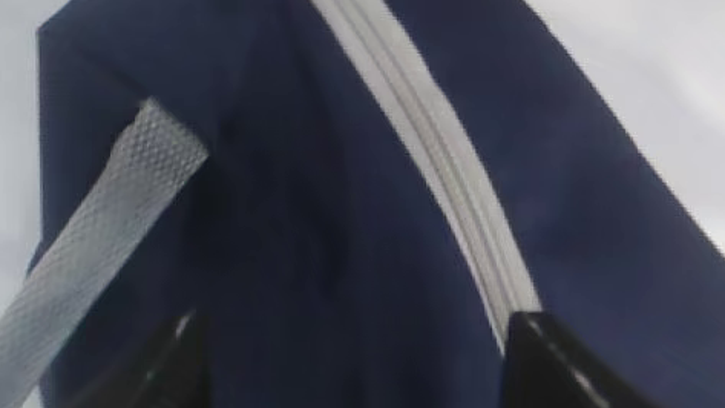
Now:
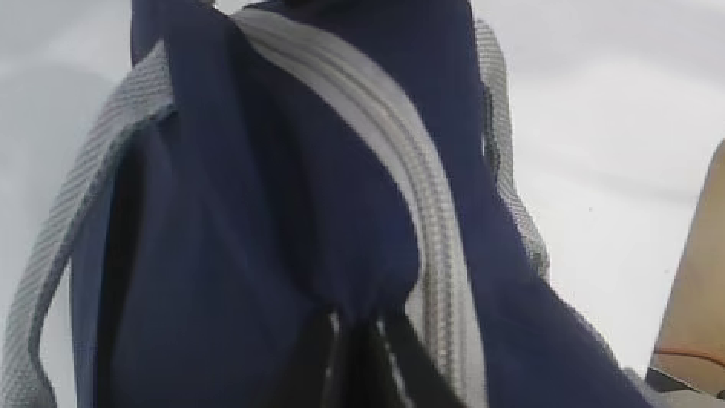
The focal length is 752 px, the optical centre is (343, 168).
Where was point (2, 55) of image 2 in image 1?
[22, 92]
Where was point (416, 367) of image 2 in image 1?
on the gripper
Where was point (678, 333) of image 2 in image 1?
out of view
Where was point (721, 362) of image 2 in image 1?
out of view
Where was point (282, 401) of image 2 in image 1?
on the gripper
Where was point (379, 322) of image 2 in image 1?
on the gripper
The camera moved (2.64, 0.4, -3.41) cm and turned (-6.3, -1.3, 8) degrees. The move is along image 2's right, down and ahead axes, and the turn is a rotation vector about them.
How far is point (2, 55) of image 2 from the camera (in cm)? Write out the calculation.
Match in image 1: (22, 92)
Lens distortion: small
Without the rotation = (22, 92) rotated by (6.3, 1.3, -8) degrees = (24, 53)
Shift in x = 24 - 2 = 22 px
Pixels from centre = 24 - 343 = -319 px
Depth = (focal length × move right - pixels from centre × move ahead) / shift = (752 × 2.64 - (-319) × (-3.41)) / 22 = (1985.28 - 1087.79) / 22 = 897.49 / 22 = 40.8 cm
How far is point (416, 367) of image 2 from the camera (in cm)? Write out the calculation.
Match in image 1: it moves with the camera, so can't triangulate
Estimated depth ≈ 9.6 cm
